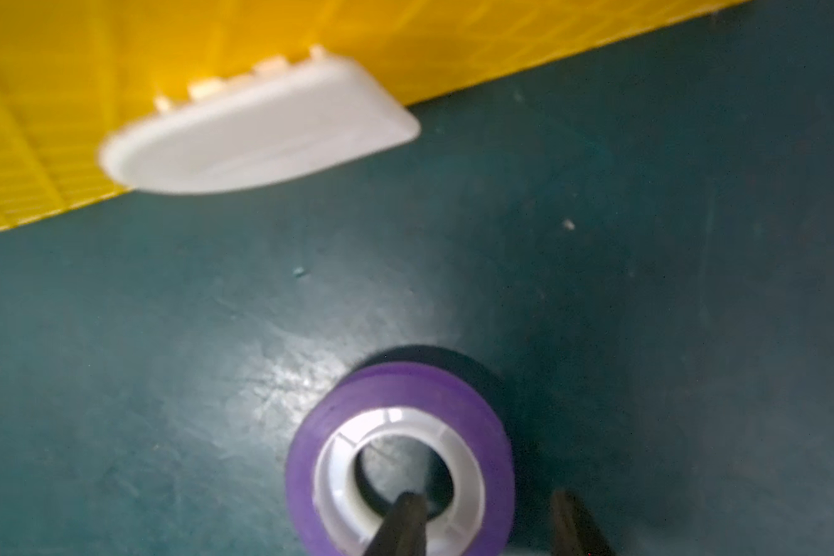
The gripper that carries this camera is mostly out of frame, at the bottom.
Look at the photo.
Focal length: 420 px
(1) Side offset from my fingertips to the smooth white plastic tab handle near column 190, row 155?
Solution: Left: 4.8 cm.
